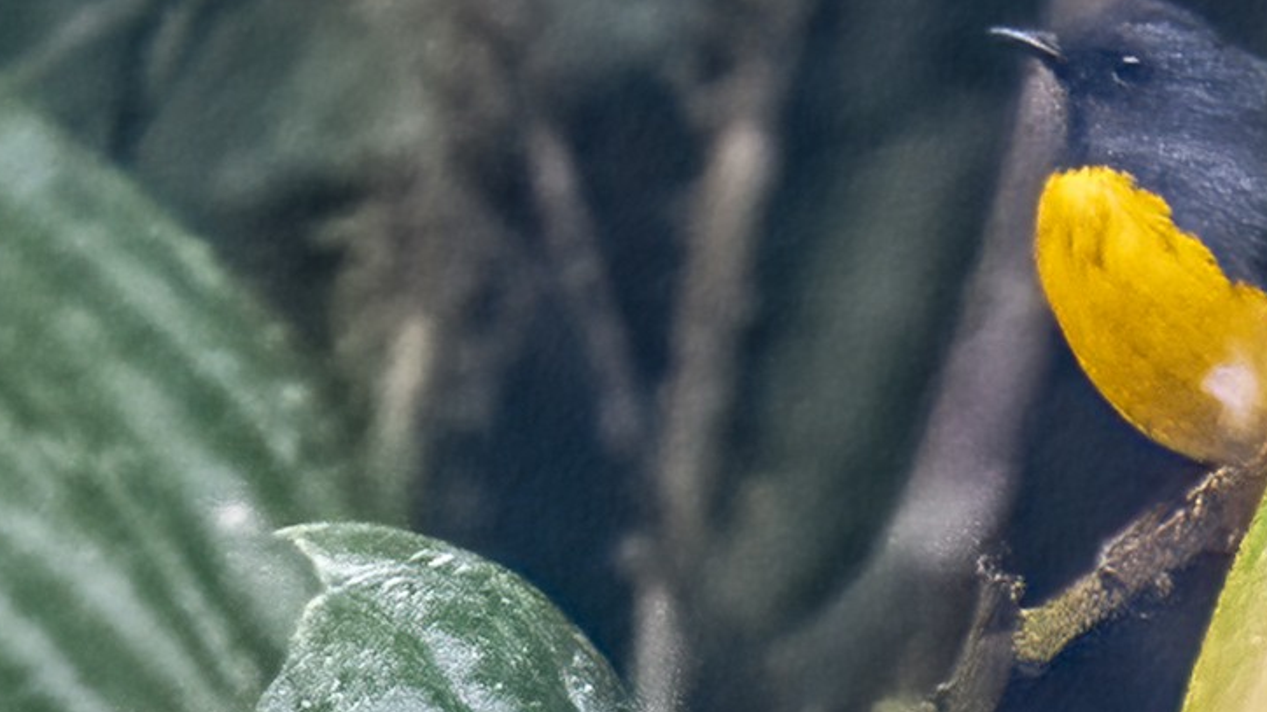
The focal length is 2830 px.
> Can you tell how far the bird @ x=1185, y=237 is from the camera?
393 mm
